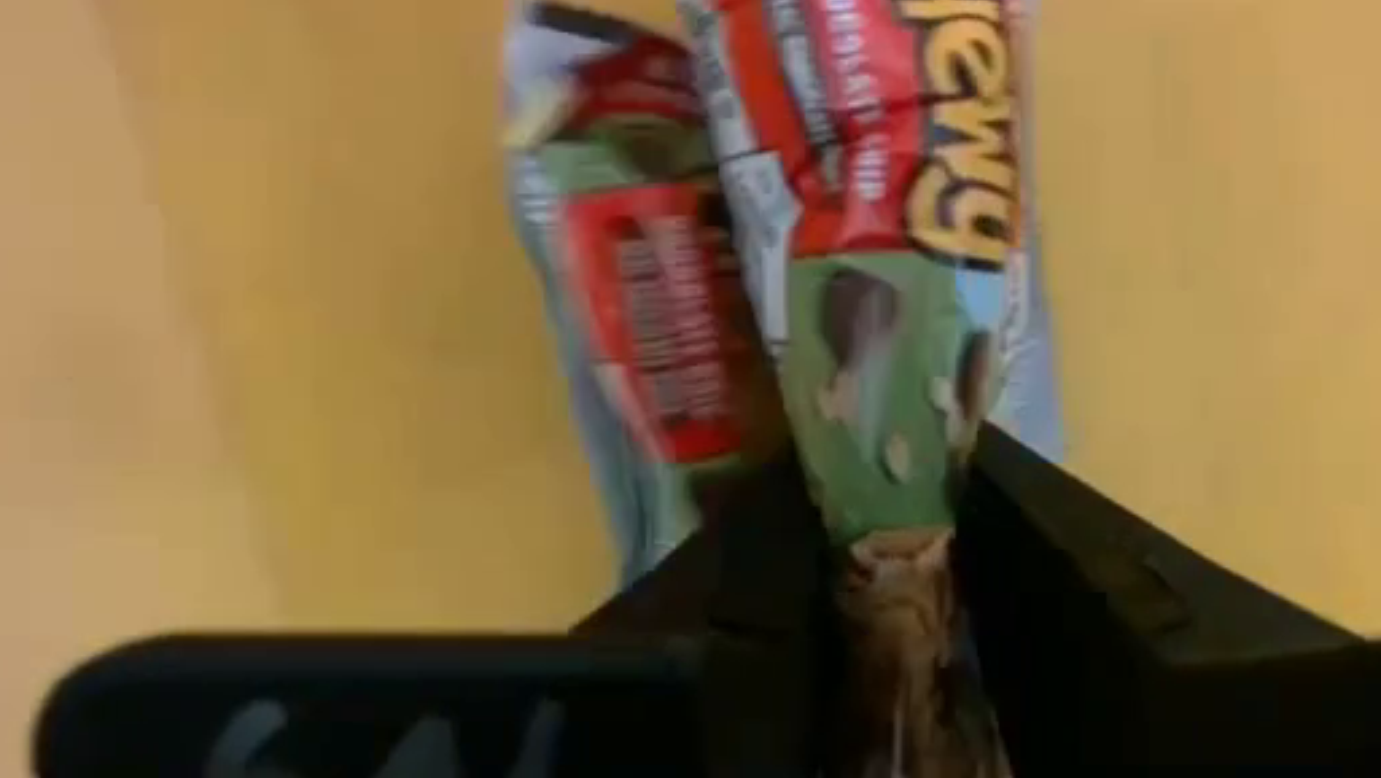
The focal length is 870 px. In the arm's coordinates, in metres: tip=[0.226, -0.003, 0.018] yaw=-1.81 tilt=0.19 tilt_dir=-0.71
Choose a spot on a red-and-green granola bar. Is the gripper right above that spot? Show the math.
Red-and-green granola bar: pixel (870, 114)
Where the gripper would land: (893, 453)
Gap right in the image ≈ -0.008 m
Gap up in the image ≈ 0.040 m
Image right, in the arm's axes = (cos(yaw), sin(yaw)) = (cos(-1.81), sin(-1.81)) = (-0.237, -0.972)
Image up, in the arm's axes = (-sin(yaw), cos(yaw)) = (0.972, -0.237)
Move = gap right × image right + gap up × image up = -0.008 × (-0.237, -0.972) + 0.040 × (0.972, -0.237) = (0.041, -0.002) m
New position = tip + move = (0.226, -0.003) + (0.041, -0.002) = (0.267, -0.005) m
Length of the move = √(0.041² + (-0.002)²) = 0.041 m
Lined up (within 0.02 m)? 0.041 ≥ 0.02, so no
